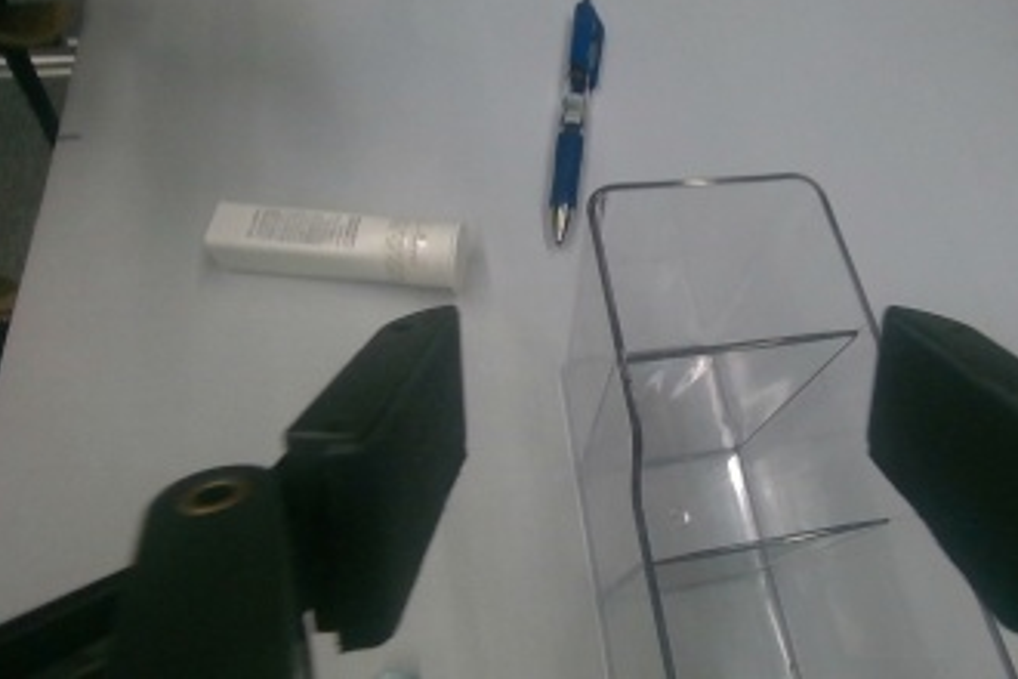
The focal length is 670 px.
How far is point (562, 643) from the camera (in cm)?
20.7
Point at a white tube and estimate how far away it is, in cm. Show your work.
Pixel: (260, 239)
Edges: (208, 233), (463, 257)
Apparent span = √((463 − 208)² + (257 − 233)²) = 256 px
Physical span ≈ 9.0 cm
Depth = focal length × physical span ÷ apparent span = 670 × 9.0 ÷ 256 = 23.6 cm
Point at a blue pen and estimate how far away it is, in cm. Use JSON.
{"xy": [587, 29], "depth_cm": 32.4}
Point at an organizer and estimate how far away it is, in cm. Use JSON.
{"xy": [775, 575], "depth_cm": 22.5}
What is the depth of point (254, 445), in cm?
22.3
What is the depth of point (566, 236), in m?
0.279
